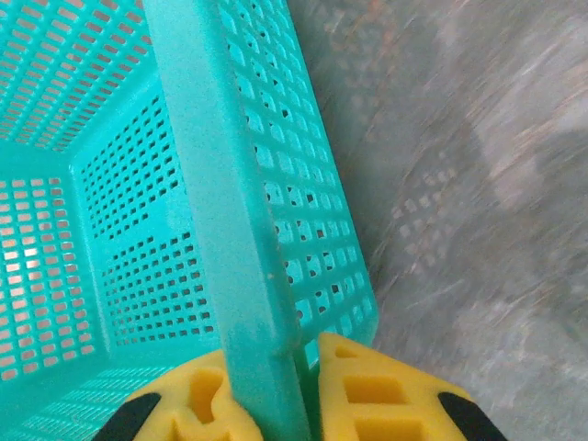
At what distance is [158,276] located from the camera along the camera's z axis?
0.262 m

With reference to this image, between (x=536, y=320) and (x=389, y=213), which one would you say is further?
(x=389, y=213)

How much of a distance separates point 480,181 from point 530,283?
1.66 inches

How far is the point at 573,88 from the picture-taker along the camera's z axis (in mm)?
118

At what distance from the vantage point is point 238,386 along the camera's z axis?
0.230ft

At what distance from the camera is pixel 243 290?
0.065 metres

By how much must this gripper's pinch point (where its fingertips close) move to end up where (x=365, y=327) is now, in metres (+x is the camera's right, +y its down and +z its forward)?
(0.025, 0.006, 0.041)

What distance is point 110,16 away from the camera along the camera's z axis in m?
0.195

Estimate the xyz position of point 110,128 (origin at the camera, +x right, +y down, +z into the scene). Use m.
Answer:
(-0.150, -0.072, 0.287)

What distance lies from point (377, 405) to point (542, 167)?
110mm

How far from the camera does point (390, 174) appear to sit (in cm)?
16.0

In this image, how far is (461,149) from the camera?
141 mm

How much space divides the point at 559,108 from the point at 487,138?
0.023m

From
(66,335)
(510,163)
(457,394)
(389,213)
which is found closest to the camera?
(457,394)

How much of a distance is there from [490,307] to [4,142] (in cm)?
36.1

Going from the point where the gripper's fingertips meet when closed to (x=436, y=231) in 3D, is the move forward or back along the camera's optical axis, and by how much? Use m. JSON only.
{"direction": "forward", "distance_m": 0.058}

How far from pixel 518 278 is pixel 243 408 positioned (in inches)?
4.63

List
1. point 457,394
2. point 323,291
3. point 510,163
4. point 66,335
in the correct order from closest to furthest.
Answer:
point 457,394 → point 323,291 → point 510,163 → point 66,335

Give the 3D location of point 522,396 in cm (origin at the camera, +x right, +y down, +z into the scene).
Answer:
(8.7, 7.0, 13.9)

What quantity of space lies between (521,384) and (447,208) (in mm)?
74

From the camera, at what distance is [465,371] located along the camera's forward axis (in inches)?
5.92

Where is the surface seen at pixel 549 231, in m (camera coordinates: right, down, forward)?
(0.090, 0.005, 0.127)

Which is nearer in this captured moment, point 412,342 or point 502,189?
point 502,189

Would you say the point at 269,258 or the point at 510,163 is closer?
the point at 269,258

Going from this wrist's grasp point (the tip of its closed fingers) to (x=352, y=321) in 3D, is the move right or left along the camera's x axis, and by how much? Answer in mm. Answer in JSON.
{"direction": "right", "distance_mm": 19}

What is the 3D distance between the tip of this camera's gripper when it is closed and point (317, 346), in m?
0.005

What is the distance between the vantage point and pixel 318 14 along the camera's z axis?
172 millimetres
